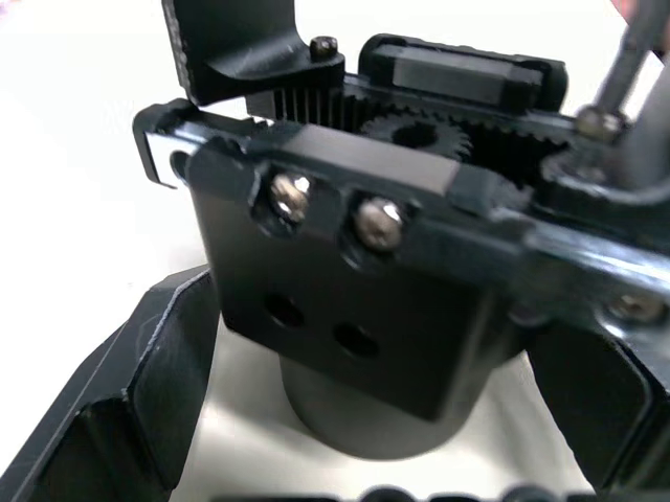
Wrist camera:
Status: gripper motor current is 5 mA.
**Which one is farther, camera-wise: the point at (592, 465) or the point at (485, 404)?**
the point at (485, 404)

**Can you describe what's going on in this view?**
A black mechanical device with gear teeth, metal screws and a dark rounded body fills most of the view. Dark gripper-like parts show on the left and right edges. The background is a bright, pale surface.

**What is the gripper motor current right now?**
The gripper motor current is 5 mA.

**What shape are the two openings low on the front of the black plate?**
They are round holes.

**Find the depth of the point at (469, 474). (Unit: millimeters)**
about 82 mm

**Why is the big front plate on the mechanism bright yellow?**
It isn't yellow; it's black.

